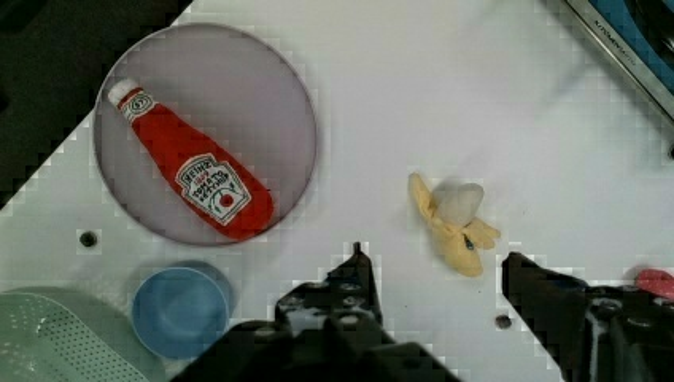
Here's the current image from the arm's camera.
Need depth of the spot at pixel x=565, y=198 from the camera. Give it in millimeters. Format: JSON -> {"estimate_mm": 575}
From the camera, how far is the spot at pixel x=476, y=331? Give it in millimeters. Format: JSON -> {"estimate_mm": 573}
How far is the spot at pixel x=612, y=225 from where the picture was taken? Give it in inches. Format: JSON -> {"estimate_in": 22.7}
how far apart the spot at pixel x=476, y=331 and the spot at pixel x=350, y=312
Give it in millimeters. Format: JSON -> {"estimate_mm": 502}
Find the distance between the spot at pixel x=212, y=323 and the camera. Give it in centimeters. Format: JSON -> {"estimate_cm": 55.0}
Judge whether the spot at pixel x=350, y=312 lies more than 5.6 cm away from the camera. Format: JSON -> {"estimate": true}
